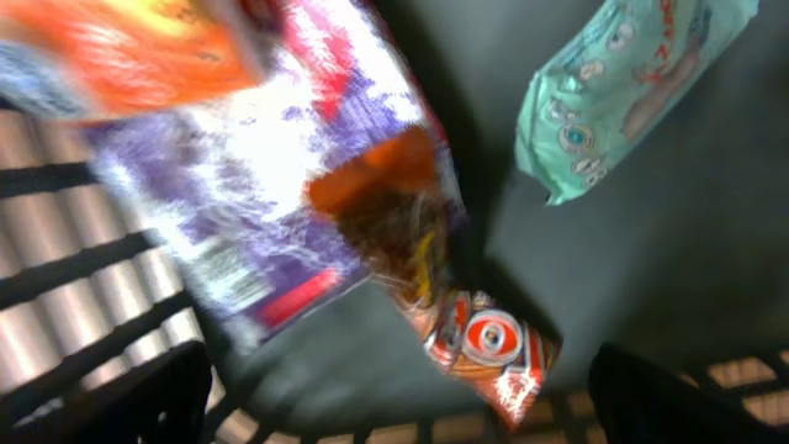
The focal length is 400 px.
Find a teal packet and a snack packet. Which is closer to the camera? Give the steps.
Teal packet: pixel (609, 85), depth ~ 16.4 cm
Snack packet: pixel (379, 197), depth ~ 13.7 cm
Comparison: 13.7 < 16.4
Closer to the camera: snack packet
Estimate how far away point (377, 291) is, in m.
0.211
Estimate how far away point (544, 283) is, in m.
0.209
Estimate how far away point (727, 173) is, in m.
0.193
